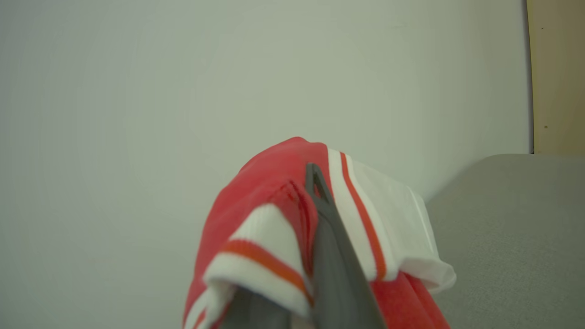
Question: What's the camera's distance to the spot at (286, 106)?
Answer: 16.4 inches

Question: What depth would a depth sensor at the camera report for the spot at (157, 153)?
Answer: 12.9 inches

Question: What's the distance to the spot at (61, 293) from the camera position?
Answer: 11.9 inches

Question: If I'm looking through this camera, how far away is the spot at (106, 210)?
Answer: 12.2 inches

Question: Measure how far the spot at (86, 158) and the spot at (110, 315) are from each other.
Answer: 9.9 inches

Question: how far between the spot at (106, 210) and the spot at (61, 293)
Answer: 5.4 inches

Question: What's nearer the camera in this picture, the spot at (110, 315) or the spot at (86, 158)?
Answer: the spot at (86, 158)

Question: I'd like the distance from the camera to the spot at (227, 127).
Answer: 14.7 inches

